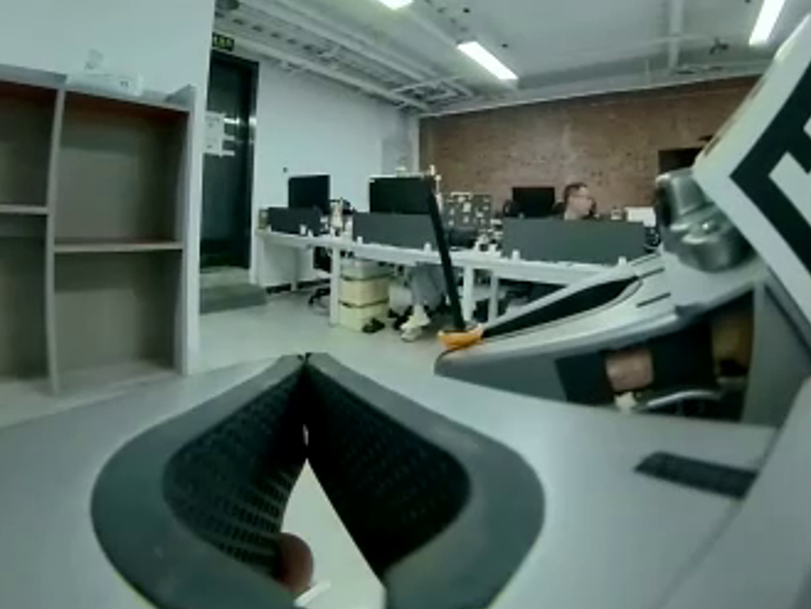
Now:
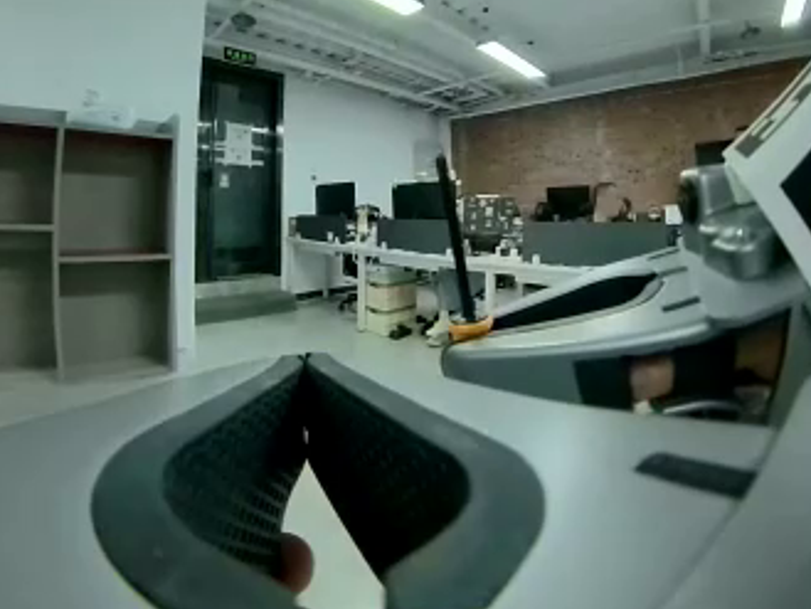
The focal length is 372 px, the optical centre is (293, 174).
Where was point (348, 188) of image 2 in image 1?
[323, 181]
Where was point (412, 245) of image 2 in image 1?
[390, 239]
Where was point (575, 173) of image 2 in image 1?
[539, 174]
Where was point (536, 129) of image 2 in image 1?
[503, 130]
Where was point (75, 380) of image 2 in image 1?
[67, 388]
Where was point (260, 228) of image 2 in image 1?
[229, 219]
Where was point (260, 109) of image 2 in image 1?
[232, 98]
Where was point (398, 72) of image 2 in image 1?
[373, 67]
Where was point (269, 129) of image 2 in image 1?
[242, 119]
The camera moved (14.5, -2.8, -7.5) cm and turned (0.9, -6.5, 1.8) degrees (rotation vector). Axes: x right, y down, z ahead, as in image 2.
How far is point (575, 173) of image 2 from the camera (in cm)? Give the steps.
In image 1: (539, 174)
Lens distortion: too large to triangulate
Depth ≈ 394.5 cm
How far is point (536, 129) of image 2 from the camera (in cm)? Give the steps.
In image 1: (503, 130)
Lens distortion: too large to triangulate
Depth ≈ 435.6 cm
